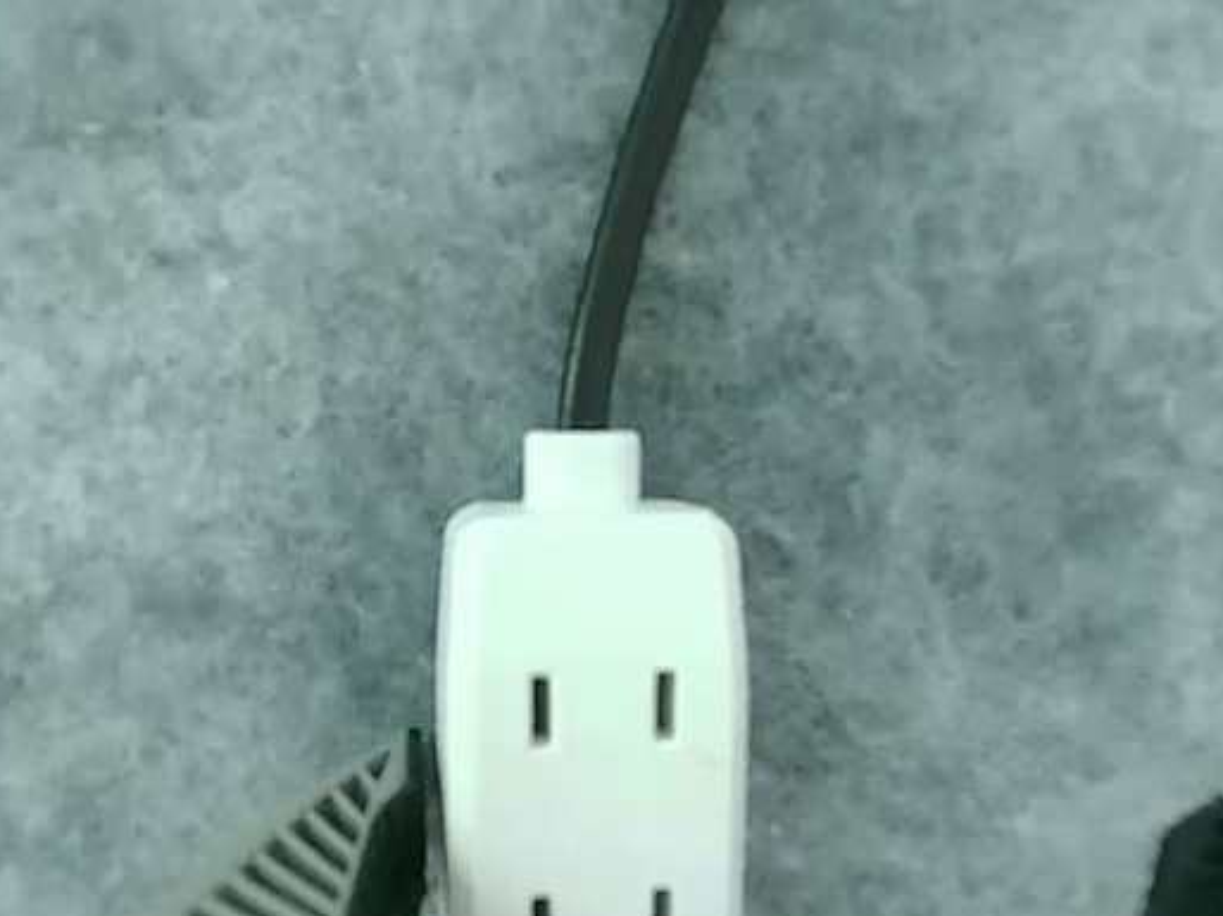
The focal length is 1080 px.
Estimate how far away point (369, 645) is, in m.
0.12
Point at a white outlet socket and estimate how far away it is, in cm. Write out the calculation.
Location: (593, 741)
Opposite edges: (436, 720), (748, 720)
Span in pixels = 748 − 436 = 312 px
True span ≈ 2.9 cm
Distance = focal length × true span / span in pixels = 1080 × 2.9 / 312 = 10.0 cm
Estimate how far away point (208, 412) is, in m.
0.11
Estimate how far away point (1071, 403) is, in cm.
11.2
